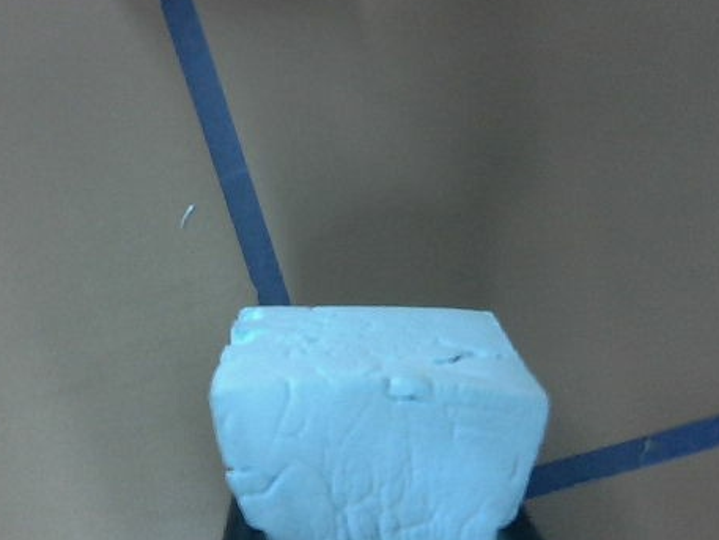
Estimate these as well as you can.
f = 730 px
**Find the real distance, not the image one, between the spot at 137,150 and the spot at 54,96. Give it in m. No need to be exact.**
0.03

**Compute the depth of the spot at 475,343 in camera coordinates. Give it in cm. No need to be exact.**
15

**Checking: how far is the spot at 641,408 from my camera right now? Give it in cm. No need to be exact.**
24

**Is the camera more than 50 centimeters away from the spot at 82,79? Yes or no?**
no

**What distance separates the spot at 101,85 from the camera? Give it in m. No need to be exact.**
0.22

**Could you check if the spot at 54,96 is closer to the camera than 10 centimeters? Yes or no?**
no

